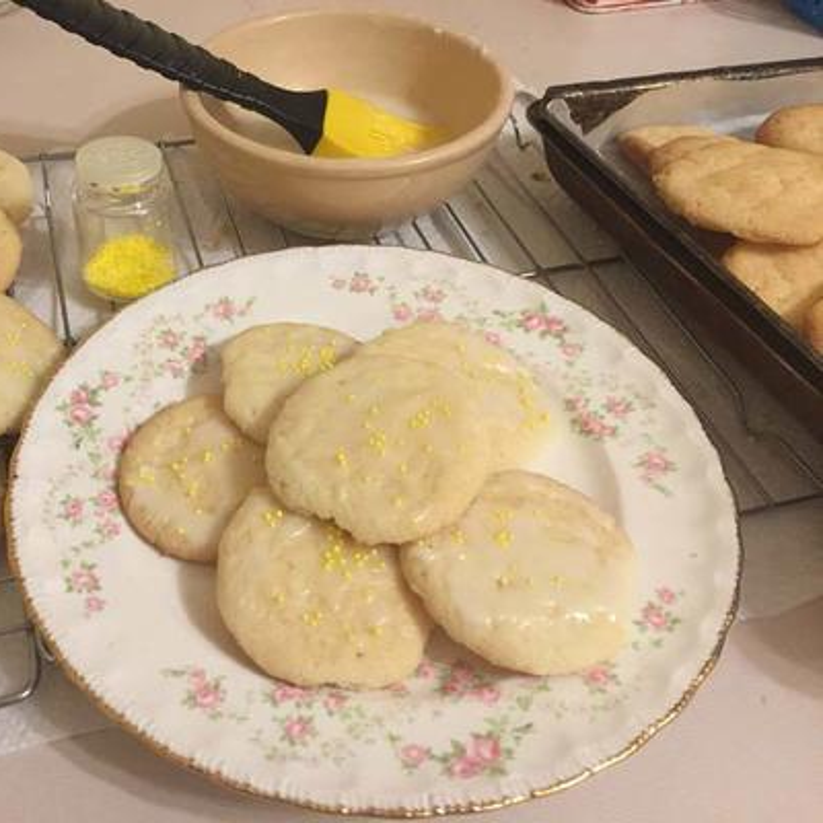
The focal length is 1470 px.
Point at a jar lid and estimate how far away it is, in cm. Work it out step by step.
Pixel: (118, 163)
Edge pixels: (77, 165), (163, 161)
Apparent size = √((163 − 77)² + (165 − 161)²) = 86 px
Actual size ≈ 3.8 cm
Depth = focal length × actual size / apparent size = 1470 × 3.8 / 86 = 65.0 cm
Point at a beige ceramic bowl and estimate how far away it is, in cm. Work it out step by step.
Pixel: (363, 73)
Edge pixels: (198, 138), (511, 97)
Apparent size = √((511 − 198)² + (138 − 97)²) = 316 px
Actual size ≈ 14.6 cm
Depth = focal length × actual size / apparent size = 1470 × 14.6 / 316 = 67.9 cm
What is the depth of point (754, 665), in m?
0.54
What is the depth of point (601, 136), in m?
0.70
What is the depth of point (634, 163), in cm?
69.0
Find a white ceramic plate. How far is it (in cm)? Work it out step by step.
Pixel: (453, 698)
Edge pixels: (9, 519), (737, 587)
Apparent size = √((737 − 9)² + (587 − 519)²) = 731 px
Actual size ≈ 25.4 cm
Depth = focal length × actual size / apparent size = 1470 × 25.4 / 731 = 51.1 cm
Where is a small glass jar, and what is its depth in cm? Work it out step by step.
Pixel: (124, 219)
Edge pixels: (116, 138), (132, 299)
Apparent size = √((132 − 116)² + (299 − 138)²) = 162 px
Actual size ≈ 7.1 cm
Depth = focal length × actual size / apparent size = 1470 × 7.1 / 162 = 64.4 cm
